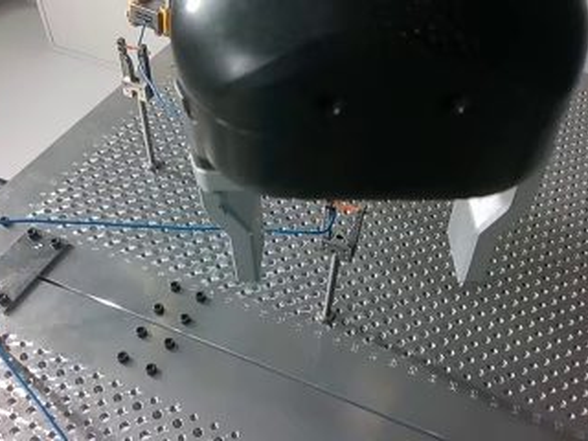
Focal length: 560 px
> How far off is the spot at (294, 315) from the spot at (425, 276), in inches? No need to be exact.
6in.
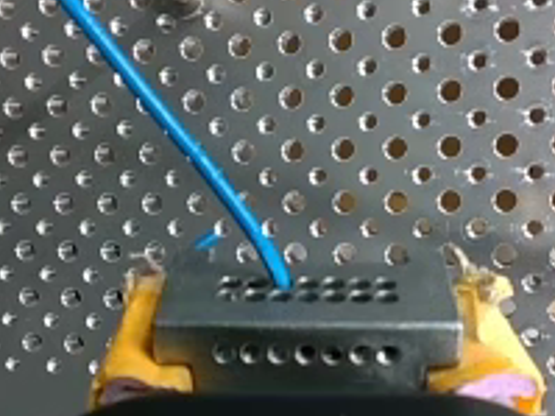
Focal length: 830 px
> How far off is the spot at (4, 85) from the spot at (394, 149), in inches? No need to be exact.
7in.
